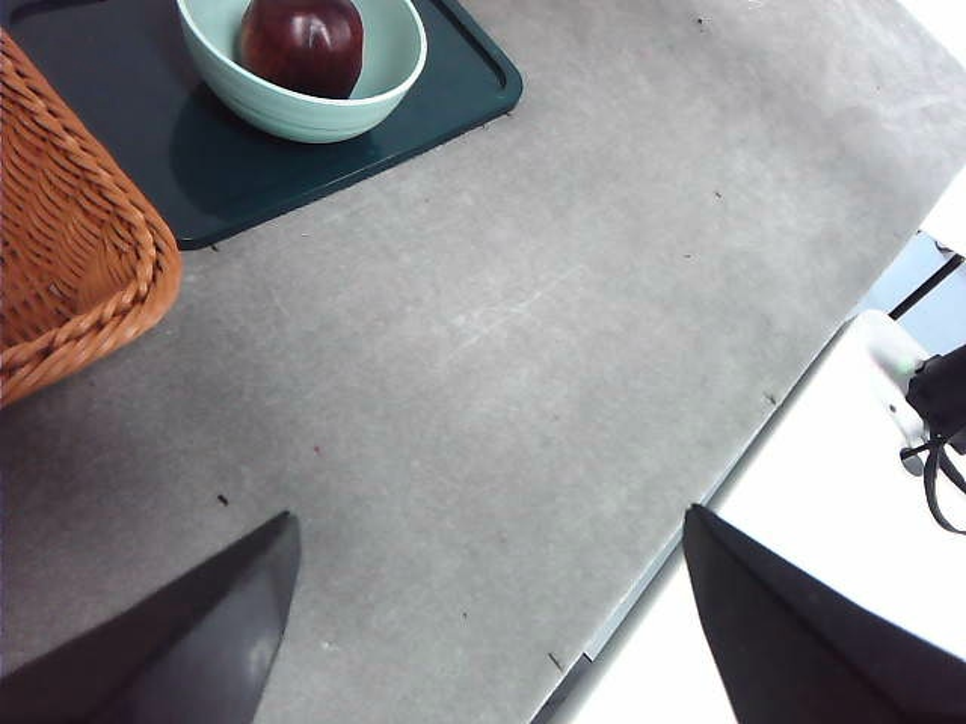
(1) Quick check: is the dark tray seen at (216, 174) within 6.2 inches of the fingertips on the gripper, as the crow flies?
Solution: no
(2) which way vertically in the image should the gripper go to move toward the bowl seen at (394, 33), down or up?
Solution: up
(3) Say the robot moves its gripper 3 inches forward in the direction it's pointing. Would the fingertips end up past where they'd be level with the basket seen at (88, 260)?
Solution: no
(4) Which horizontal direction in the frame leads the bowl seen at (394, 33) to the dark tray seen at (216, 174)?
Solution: left
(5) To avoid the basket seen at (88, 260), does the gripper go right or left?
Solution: right
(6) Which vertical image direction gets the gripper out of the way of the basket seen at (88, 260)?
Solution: down
